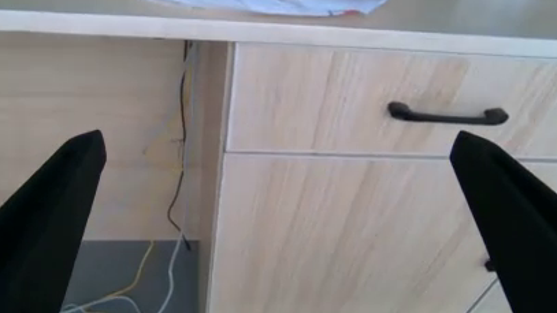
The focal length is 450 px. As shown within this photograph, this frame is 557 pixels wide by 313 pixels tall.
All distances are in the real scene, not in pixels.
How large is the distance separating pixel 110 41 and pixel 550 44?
2.367 feet

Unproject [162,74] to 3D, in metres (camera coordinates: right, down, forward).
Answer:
(-0.238, -0.166, 0.919)

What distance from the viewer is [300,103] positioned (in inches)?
17.97

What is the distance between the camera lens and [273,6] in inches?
14.79

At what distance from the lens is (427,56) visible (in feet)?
1.450

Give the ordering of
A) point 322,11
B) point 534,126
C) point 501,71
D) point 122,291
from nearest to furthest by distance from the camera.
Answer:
point 322,11 < point 501,71 < point 534,126 < point 122,291

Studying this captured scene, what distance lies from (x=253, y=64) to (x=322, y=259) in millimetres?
332

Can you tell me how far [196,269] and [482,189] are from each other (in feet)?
3.828

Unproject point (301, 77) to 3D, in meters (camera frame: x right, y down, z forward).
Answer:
(0.022, -0.075, 0.437)

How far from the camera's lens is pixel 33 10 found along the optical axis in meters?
0.358

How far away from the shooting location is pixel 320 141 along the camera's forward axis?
0.494 metres

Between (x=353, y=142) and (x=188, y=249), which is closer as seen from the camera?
(x=353, y=142)

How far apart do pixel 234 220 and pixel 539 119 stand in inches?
14.46

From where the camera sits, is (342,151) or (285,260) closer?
(342,151)

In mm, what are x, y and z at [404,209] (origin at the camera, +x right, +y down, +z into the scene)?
(162, 70, 594)

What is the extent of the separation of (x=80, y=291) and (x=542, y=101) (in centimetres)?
109.1

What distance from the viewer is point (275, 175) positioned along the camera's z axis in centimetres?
52.0

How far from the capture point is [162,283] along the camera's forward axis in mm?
1174

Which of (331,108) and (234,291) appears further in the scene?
(234,291)

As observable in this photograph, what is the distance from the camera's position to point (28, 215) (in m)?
0.091

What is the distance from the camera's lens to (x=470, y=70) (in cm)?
46.0

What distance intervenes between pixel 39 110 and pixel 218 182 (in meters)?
0.618

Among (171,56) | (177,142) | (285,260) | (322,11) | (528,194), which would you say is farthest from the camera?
(177,142)
